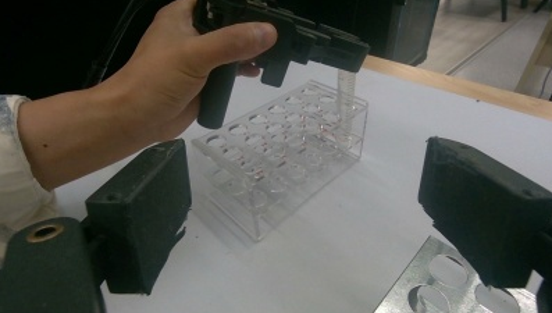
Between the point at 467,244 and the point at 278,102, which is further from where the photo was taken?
the point at 278,102

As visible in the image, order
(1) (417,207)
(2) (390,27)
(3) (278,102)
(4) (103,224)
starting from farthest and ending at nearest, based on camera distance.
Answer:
(2) (390,27)
(3) (278,102)
(1) (417,207)
(4) (103,224)

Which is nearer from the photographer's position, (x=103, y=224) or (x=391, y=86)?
(x=103, y=224)

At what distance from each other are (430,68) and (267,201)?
2244 mm

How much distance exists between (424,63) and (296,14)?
1211 millimetres

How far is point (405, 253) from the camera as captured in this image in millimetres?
244

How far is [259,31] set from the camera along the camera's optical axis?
0.639ft

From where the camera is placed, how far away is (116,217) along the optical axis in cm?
6.6

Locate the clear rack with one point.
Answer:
[284,155]

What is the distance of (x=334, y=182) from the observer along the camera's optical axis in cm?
31.1

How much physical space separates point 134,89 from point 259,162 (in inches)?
4.03

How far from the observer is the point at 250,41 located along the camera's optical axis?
0.638 ft

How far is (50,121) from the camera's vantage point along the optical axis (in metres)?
0.196

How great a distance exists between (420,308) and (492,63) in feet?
8.424

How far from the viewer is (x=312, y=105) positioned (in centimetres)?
30.7

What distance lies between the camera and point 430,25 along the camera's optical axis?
6.095 ft

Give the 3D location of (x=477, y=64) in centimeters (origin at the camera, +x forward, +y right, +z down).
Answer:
(210.6, 143.5, -65.3)

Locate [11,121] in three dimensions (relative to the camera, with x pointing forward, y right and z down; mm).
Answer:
(189, -162, -21)
